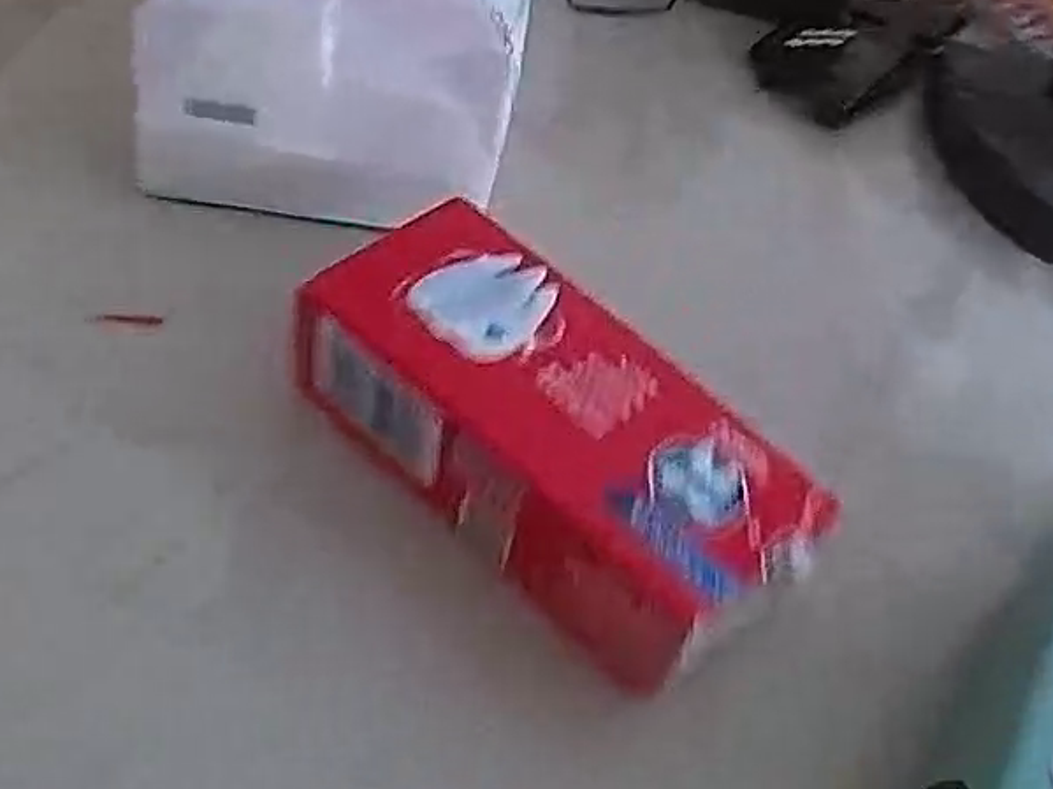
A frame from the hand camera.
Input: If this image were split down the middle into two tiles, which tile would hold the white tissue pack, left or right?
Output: left
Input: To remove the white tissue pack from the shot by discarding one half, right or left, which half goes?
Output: left
